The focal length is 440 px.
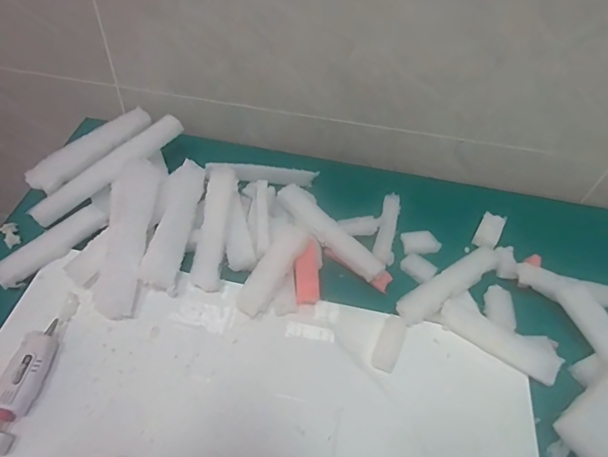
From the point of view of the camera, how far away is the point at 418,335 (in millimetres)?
523

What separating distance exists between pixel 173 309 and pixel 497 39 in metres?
0.536

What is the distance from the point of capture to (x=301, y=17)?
25.12 inches

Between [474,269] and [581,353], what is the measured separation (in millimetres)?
155

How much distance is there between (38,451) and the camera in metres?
0.406

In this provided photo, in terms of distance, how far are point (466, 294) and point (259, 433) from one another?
1.016 feet

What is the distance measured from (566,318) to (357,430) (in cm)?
31.6

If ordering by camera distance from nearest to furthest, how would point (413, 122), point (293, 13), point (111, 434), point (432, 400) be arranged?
point (111, 434)
point (432, 400)
point (293, 13)
point (413, 122)

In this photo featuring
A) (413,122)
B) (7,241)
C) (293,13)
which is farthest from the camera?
(413,122)

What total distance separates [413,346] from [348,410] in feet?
0.371

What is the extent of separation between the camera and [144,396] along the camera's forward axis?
0.449 meters

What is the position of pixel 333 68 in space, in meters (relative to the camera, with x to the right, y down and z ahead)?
(0.043, -0.235, 0.678)

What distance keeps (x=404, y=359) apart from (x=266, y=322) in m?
0.167

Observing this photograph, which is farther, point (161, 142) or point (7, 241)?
point (161, 142)

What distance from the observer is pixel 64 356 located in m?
0.466

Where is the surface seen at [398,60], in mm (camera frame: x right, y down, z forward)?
(135, -238, 658)

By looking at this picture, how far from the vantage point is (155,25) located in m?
0.673

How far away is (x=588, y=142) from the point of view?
69.5cm

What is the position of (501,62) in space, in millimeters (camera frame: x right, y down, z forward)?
(263, -220, 620)

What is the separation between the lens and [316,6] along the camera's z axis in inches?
24.63

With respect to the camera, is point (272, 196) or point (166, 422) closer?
point (166, 422)

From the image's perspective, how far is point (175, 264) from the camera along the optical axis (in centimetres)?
53.3

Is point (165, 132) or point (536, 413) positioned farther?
point (165, 132)
